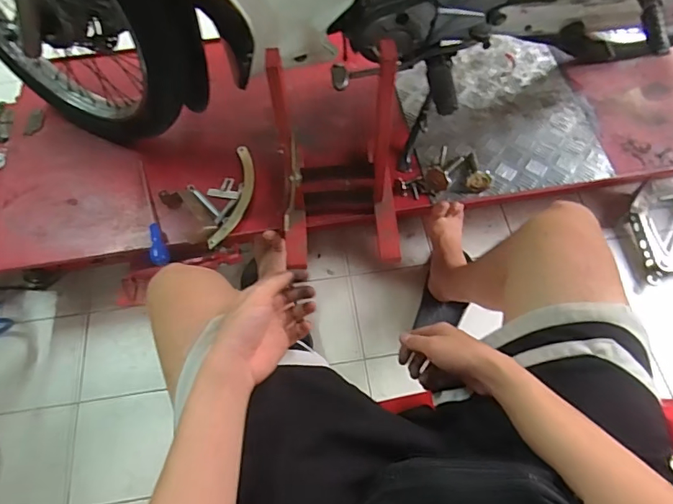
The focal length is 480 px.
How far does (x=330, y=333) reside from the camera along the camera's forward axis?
1.040 m

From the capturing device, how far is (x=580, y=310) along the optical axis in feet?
1.618

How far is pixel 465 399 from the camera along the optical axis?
1.900ft

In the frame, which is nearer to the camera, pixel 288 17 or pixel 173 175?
pixel 288 17

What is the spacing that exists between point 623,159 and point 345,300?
0.653 meters

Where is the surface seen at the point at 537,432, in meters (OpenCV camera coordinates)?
(0.178, 0.159, 0.426)

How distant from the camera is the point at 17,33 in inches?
31.73

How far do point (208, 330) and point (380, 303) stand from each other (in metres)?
0.623

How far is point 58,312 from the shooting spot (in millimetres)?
1071

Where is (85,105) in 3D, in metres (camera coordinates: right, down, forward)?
(-0.524, -0.307, 1.009)

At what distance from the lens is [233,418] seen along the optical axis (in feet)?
1.391

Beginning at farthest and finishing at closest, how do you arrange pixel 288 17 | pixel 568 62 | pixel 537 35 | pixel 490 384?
pixel 568 62, pixel 537 35, pixel 288 17, pixel 490 384

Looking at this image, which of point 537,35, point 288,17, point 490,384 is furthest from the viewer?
point 537,35

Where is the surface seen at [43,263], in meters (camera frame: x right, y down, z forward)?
(-0.564, 0.022, 0.929)

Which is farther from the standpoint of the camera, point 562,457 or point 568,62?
point 568,62

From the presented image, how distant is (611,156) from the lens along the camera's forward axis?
1012 mm

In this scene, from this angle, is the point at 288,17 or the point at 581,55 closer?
the point at 288,17

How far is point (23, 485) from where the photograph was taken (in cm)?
90.6

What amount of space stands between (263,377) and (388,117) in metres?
0.444

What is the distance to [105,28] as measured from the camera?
34.63 inches

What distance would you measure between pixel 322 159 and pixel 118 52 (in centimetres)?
43.3

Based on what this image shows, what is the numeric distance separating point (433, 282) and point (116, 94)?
74.7cm

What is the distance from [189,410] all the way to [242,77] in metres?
0.567
